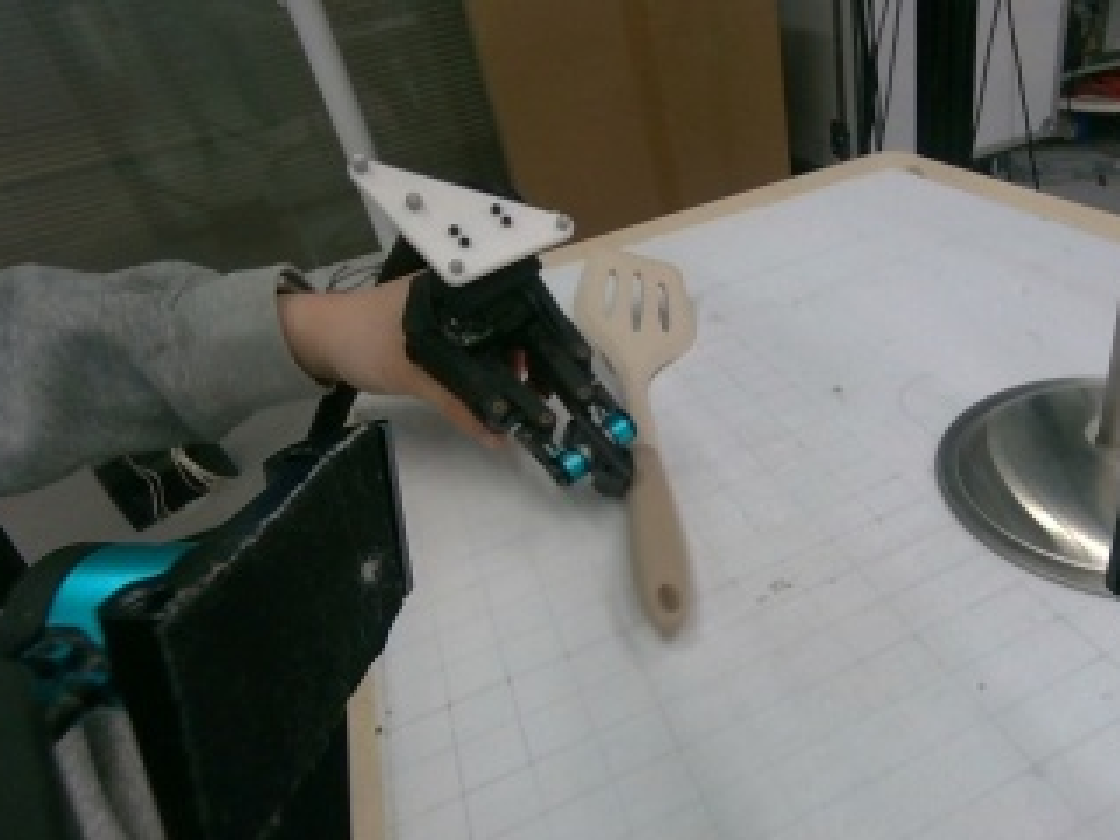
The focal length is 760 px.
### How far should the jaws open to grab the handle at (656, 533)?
about 2.3 cm

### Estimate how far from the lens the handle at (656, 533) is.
about 31.7 cm

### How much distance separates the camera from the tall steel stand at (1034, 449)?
about 33.4 cm

